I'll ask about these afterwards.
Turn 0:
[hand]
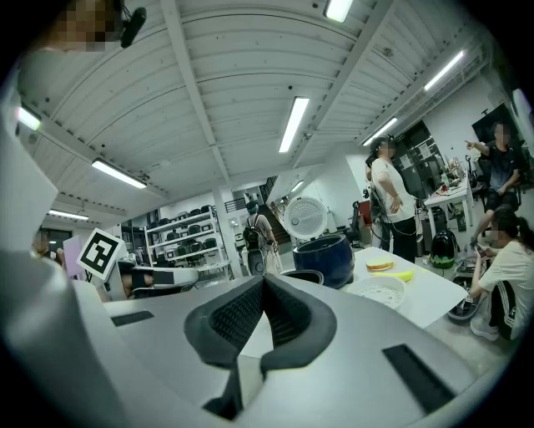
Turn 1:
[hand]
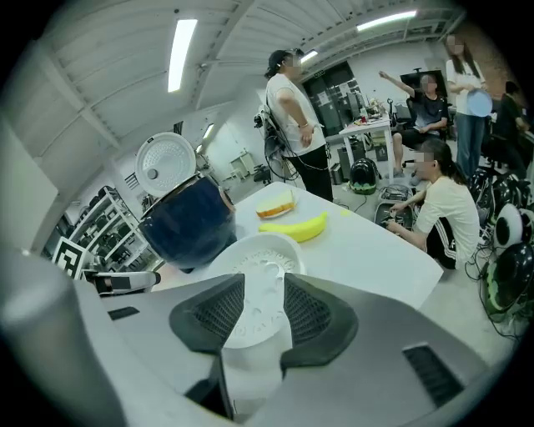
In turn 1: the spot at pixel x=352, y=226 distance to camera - 0.22 metres.
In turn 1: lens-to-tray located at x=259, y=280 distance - 0.21 metres.
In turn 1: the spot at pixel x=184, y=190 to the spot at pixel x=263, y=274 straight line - 0.25 metres.
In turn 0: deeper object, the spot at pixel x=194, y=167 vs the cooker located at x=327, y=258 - The spot at pixel x=194, y=167.
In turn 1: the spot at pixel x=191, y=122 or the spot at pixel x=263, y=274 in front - The spot at pixel x=263, y=274.
